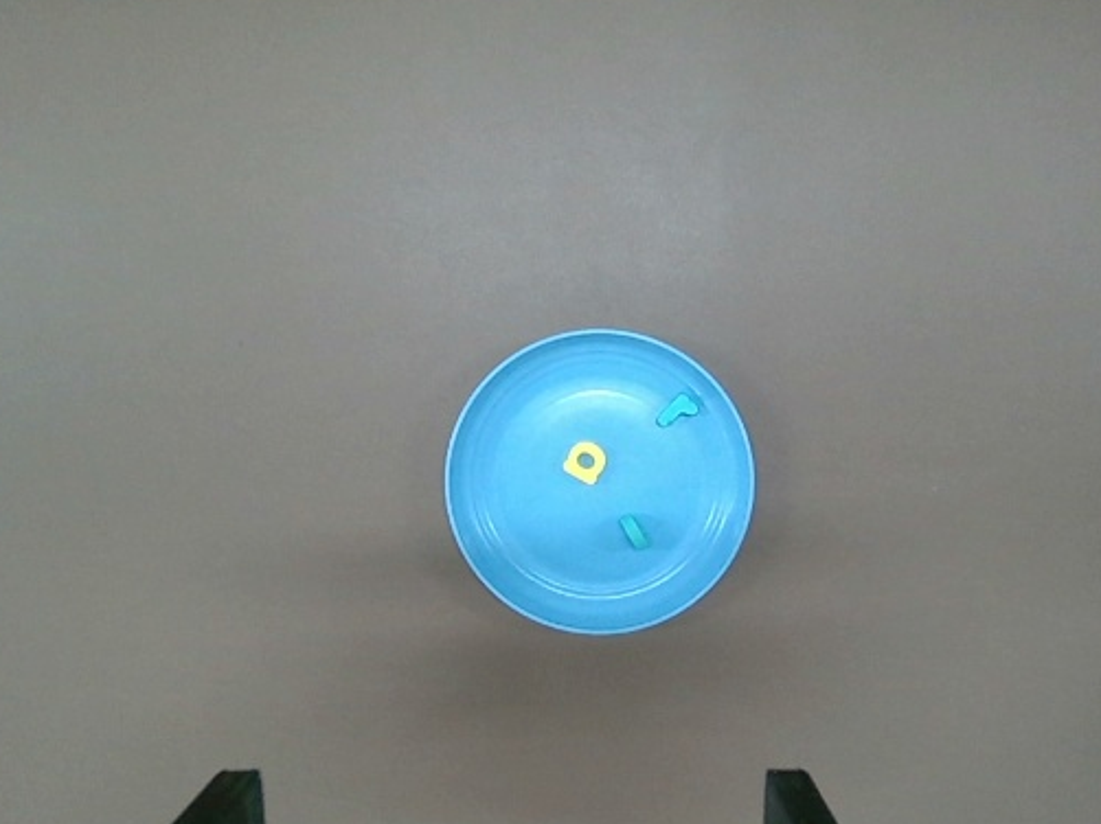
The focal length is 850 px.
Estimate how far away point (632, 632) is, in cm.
58.0
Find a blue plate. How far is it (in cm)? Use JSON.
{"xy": [599, 456], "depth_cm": 55.7}
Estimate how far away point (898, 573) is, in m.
0.57
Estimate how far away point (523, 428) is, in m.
0.56
